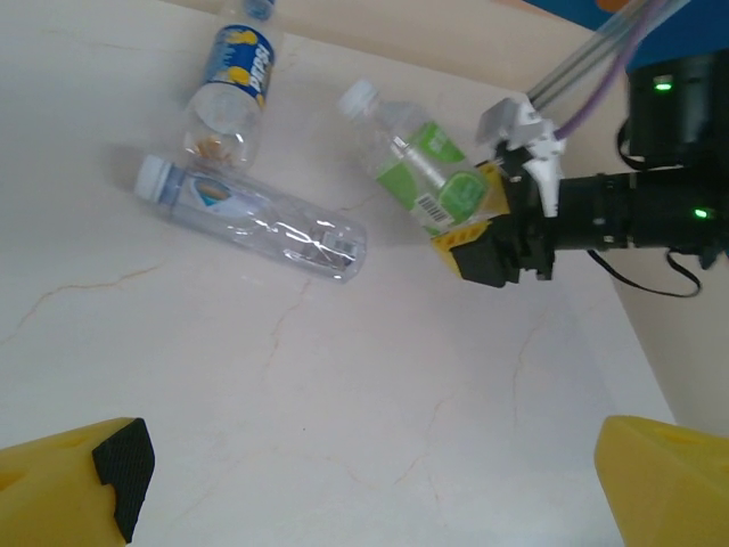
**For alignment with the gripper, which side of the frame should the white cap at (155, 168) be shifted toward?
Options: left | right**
right

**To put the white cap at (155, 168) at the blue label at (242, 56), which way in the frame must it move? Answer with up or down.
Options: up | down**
up

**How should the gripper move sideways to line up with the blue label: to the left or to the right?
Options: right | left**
left

